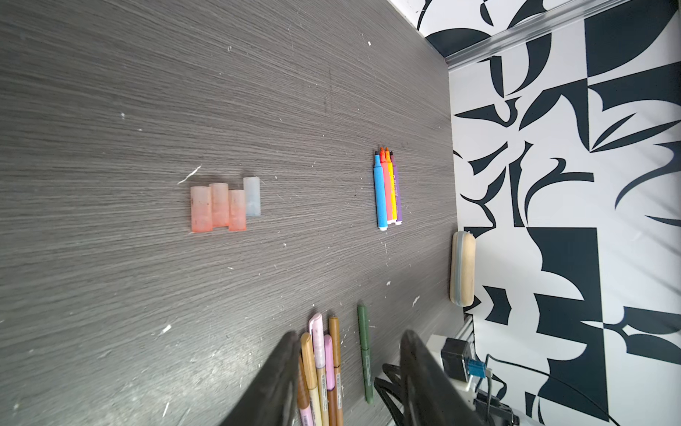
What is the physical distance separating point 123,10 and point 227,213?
16.0cm

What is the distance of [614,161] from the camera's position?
53.0cm

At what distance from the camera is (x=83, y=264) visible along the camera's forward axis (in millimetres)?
170

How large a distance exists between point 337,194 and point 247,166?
0.435 ft

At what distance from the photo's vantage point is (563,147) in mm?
588

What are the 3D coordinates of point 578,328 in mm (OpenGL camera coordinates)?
(583, -264, -594)

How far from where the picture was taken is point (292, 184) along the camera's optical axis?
0.959 feet

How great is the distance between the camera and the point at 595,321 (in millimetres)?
573

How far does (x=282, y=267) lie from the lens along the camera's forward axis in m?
0.280

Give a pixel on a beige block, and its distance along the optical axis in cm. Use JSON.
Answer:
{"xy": [461, 268], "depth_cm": 62.4}

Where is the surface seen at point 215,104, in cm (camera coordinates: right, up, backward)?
(-11.7, 9.5, -23.2)

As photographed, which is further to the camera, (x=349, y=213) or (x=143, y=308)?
(x=349, y=213)

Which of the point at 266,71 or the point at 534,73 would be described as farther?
the point at 534,73

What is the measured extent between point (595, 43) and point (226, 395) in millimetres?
915

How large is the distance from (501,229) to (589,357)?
0.334m

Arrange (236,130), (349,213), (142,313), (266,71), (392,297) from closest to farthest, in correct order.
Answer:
(142,313)
(236,130)
(266,71)
(349,213)
(392,297)

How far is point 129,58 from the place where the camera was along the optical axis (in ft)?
0.617

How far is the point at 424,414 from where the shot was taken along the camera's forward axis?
0.070 metres
